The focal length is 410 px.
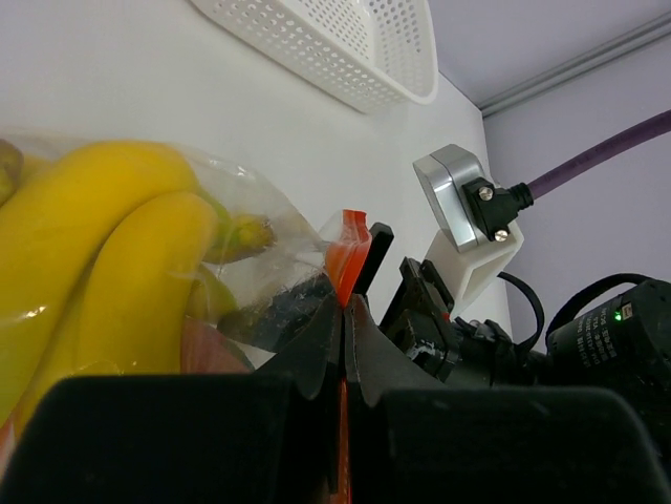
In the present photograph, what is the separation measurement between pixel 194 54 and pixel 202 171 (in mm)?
120

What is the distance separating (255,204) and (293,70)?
0.188 meters

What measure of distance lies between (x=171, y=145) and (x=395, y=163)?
13.32 inches

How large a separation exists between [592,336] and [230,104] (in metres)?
0.349

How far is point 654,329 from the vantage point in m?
0.159

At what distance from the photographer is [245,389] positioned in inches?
1.34

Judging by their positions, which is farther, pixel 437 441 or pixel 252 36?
pixel 252 36

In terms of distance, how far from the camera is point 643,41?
71.9 centimetres

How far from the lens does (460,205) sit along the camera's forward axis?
0.179 meters

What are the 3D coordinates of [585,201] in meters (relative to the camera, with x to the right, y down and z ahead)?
(0.451, -0.095, 0.748)

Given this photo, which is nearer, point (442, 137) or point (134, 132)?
point (134, 132)

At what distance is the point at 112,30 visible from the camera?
31.9 centimetres

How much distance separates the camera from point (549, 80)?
82.0 centimetres

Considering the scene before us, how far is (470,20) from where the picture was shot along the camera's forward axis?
68.6cm

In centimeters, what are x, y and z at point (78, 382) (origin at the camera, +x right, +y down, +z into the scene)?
(-2.3, 1.1, 3.5)

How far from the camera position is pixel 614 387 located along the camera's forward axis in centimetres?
16.9

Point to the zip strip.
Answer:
(349,247)

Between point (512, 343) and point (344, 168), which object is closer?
point (512, 343)
